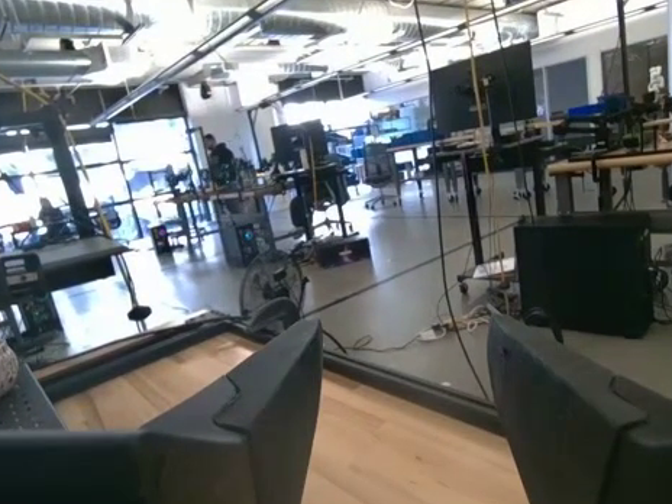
(1) What's the distance from my viewpoint to the spot at pixel (161, 196)?
Solution: 5.2 metres
(2) Compare the depth of the spot at pixel (12, 410) and the spot at pixel (358, 417); which is closer to the camera?
Solution: the spot at pixel (12, 410)
(3) Roughly how far is the spot at pixel (358, 417) from the spot at pixel (161, 196) in the actual scene?
Solution: 5.2 metres
(4) Between the spot at pixel (12, 410) and the spot at pixel (662, 291), what's the distance?
Solution: 2.9 metres
(5) Camera-to-spot at pixel (662, 291) range?
Solution: 2.5 metres
